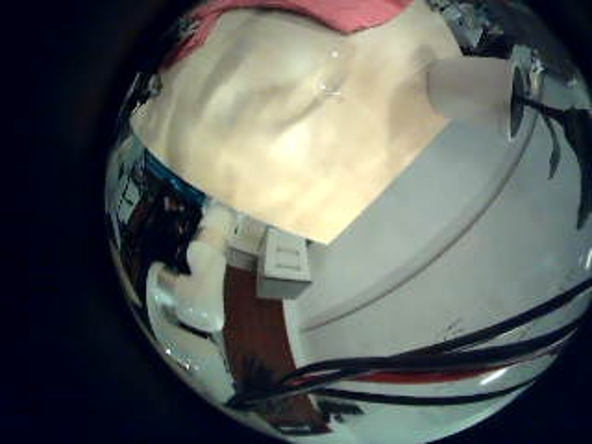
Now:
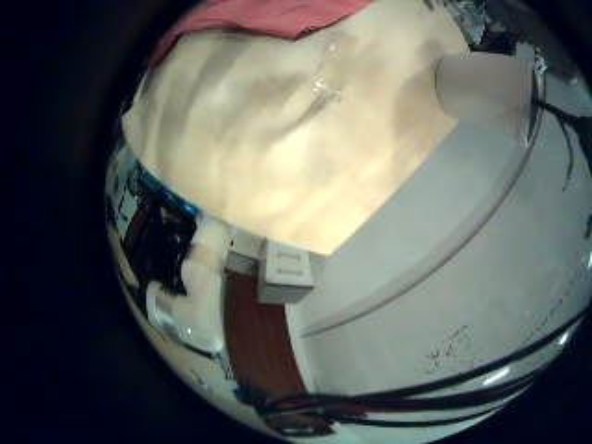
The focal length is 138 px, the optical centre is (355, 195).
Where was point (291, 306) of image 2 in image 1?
[289, 302]
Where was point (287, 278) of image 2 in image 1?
[286, 272]
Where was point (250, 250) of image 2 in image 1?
[250, 247]
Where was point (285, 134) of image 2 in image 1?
[291, 128]
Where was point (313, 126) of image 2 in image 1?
[315, 121]
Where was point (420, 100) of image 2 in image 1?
[414, 100]
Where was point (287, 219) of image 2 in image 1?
[289, 207]
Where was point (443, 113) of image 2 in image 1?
[435, 112]
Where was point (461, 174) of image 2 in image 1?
[457, 173]
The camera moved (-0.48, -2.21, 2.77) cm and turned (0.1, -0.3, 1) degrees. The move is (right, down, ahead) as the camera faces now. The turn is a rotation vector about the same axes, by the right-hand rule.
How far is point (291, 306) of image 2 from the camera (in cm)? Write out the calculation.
In image 1: (289, 302)
Lens distortion: too large to triangulate
Depth ≈ 108.7 cm
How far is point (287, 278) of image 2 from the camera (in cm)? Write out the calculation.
In image 1: (286, 272)
Lens distortion: too large to triangulate
Depth ≈ 89.4 cm
